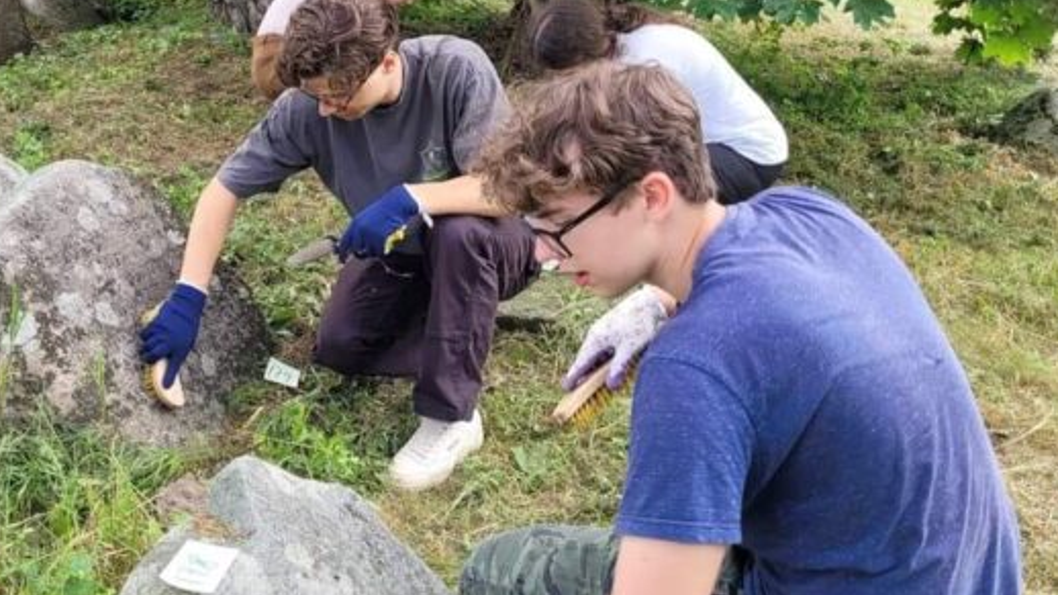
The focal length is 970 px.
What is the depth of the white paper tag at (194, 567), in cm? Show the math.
Edges: (159, 579), (238, 549)
Real size ≈ 16.3 cm
Size in pixels = √((238 - 159)² + (579 - 549)²) = 85 px
Distance from the camera = focal length · real size / size in pixels = 970 · 16.3 / 85 = 186.0 cm
